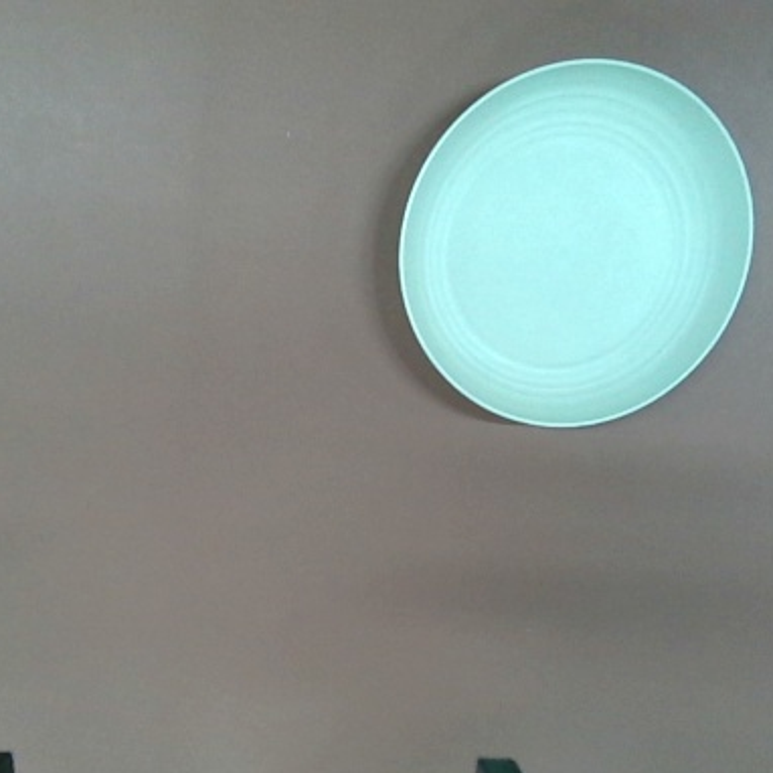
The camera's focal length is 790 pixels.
Q1. Judging by the image, how wide do you think the green plate is?
A1. ~22.8 centimeters

Q2. How far does the green plate lie from the point of view of this shot?
A2. ~51.9 centimeters

